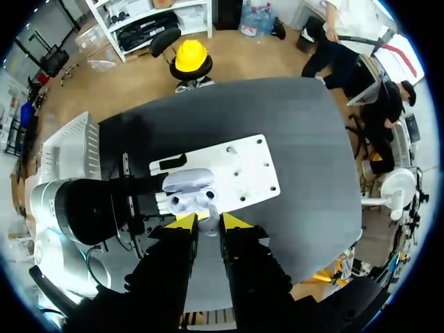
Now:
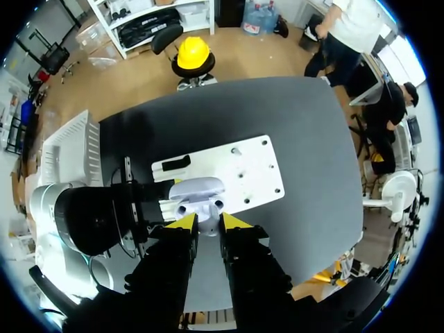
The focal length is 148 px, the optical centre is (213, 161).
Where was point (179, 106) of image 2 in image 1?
[176, 107]
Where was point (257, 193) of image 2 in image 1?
[252, 191]
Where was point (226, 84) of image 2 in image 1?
[223, 85]
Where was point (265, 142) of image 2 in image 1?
[260, 141]
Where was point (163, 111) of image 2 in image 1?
[160, 112]
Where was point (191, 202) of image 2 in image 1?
[184, 193]
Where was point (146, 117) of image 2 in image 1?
[144, 118]
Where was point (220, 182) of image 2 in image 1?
[212, 174]
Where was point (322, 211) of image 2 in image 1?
[319, 209]
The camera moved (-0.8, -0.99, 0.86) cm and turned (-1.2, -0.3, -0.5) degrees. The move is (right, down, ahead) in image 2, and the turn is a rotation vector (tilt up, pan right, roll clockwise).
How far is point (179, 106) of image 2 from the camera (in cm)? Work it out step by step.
In image 1: (176, 107)
Lens distortion: small
With the camera's turn undone = (176, 107) rotated by (1.2, 0.3, 0.5) degrees = (177, 103)
Parallax in y = 103 − 106 = -3 px, too small to triangulate
Estimated depth ≈ 36.7 cm
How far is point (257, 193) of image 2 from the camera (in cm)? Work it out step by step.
In image 1: (252, 191)
Lens distortion: small
With the camera's turn undone = (252, 191) rotated by (1.2, 0.3, 0.5) degrees = (252, 188)
Parallax in x = 252 − 257 = -5 px, too small to triangulate
Estimated depth ≈ 32.8 cm
